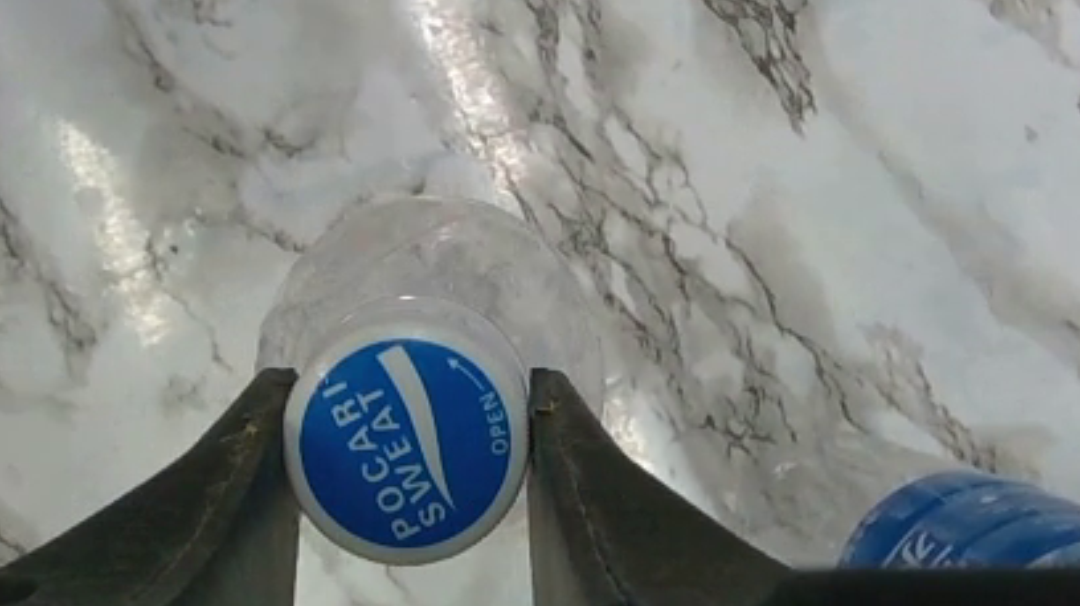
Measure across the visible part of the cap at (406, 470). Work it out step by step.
Actual size ≈ 2.9 cm
Endpoints: (406, 324), (406, 562)
Apparent size = 562 - 324 = 238 px
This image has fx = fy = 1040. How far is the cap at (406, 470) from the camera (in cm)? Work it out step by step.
Distance = focal length * actual size / apparent size = 1040 * 2.9 / 238 = 12.7 cm
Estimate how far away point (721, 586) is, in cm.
7.3
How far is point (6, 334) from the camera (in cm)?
36.6
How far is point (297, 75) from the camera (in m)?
0.368
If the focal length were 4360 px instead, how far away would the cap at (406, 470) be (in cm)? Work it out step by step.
Distance = focal length * actual size / apparent size = 4360 * 2.9 / 238 = 53.1 cm
